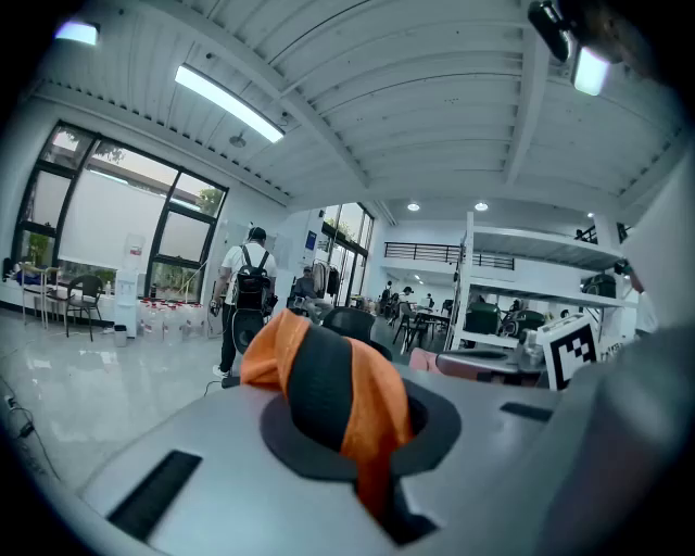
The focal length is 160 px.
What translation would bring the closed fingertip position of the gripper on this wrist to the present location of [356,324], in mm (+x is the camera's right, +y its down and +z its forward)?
(36, 195, 702)

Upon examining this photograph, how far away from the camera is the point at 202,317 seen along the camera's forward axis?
2031 mm

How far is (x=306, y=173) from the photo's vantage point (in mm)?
2418

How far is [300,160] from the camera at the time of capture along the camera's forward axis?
82.75 inches

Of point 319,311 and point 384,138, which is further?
point 319,311

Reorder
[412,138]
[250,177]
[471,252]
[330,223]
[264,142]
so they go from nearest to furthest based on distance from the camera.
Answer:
1. [471,252]
2. [412,138]
3. [264,142]
4. [250,177]
5. [330,223]

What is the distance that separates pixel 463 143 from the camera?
4.058ft

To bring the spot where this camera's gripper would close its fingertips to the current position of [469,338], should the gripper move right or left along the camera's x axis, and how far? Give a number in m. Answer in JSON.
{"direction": "right", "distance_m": 0.895}

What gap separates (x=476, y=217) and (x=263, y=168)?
23.081ft

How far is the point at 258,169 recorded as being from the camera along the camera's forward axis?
94.76 inches

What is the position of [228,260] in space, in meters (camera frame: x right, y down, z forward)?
(-1.144, -0.148, 1.367)

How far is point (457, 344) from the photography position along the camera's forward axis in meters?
1.04

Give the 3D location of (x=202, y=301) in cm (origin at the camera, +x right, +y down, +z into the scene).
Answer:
(-246.7, 44.1, 222.8)

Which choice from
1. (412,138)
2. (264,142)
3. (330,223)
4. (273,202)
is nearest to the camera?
(412,138)

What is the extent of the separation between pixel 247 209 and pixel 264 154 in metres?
1.13

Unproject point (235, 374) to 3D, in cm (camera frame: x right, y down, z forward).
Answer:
(-128.9, 112.9, 148.7)

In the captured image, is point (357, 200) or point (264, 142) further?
point (357, 200)

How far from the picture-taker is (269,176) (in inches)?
102.05

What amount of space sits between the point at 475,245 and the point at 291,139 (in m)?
2.50

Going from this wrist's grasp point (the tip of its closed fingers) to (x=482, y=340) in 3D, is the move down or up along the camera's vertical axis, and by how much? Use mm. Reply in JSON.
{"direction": "down", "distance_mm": 425}

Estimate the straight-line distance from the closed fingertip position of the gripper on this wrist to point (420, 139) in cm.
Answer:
213.5

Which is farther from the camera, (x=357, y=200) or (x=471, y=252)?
(x=357, y=200)

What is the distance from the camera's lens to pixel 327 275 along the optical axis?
4456mm

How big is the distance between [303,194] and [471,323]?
3.49 m

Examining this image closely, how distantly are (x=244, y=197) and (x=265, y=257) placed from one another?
2033 millimetres

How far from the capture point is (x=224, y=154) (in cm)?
195.9

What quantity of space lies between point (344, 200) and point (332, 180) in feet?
1.28
